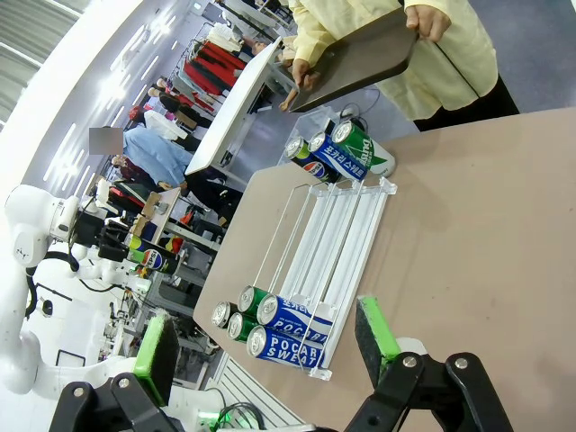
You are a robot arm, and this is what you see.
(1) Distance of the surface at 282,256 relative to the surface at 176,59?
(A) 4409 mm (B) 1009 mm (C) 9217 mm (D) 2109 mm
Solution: (A) 4409 mm
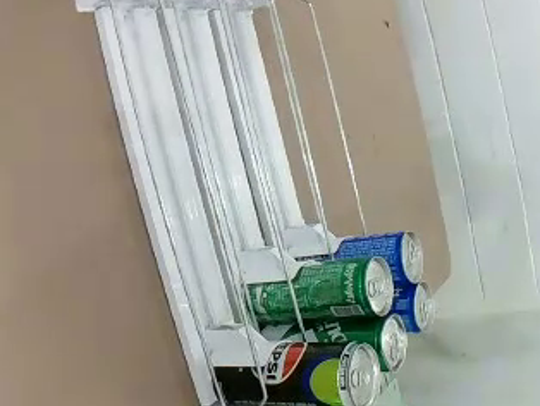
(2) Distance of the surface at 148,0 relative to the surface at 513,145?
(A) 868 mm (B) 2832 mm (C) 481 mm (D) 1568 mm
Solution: (D) 1568 mm
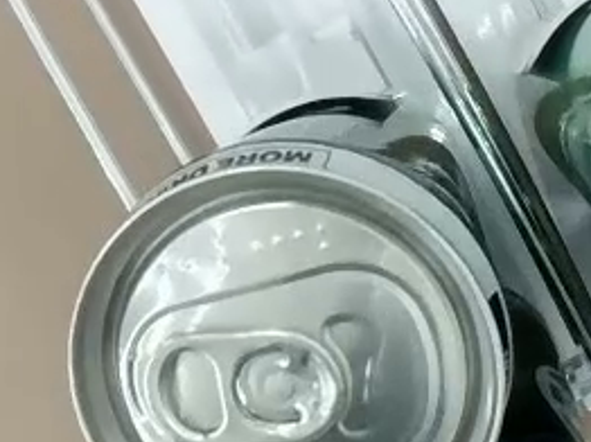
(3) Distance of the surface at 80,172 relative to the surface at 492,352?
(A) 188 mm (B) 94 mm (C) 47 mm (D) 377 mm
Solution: (A) 188 mm
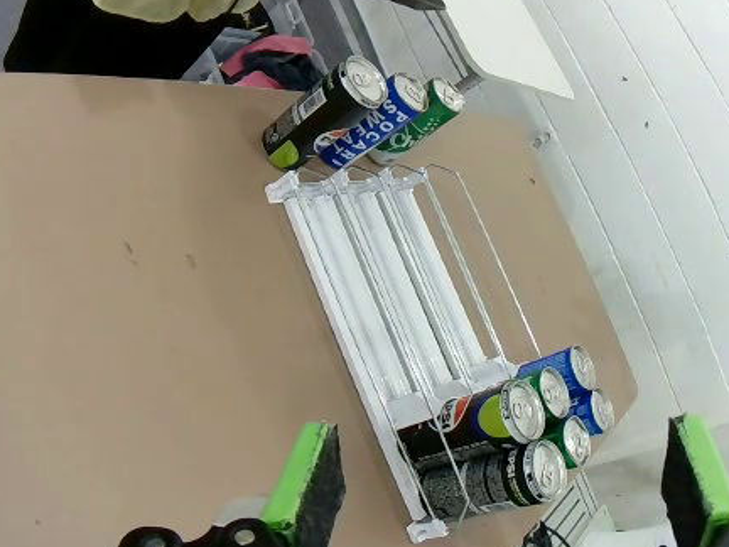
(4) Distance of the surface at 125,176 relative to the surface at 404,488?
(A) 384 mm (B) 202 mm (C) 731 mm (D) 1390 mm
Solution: (A) 384 mm
